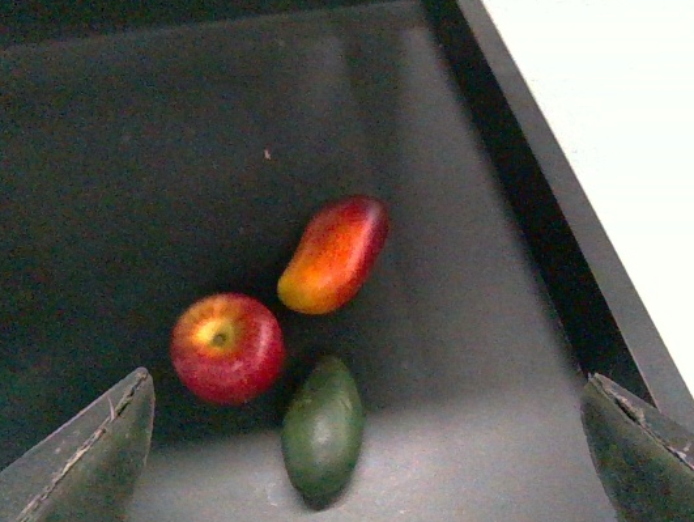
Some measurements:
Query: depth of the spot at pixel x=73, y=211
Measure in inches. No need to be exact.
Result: Its depth is about 19 inches.
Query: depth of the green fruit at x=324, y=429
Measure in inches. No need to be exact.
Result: Its depth is about 13 inches.
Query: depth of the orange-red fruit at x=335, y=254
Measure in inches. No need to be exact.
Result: Its depth is about 16 inches.
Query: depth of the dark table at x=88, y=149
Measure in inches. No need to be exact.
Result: Its depth is about 21 inches.
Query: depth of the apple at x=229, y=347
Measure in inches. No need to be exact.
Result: Its depth is about 14 inches.
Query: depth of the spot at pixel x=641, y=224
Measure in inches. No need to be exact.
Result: Its depth is about 19 inches.
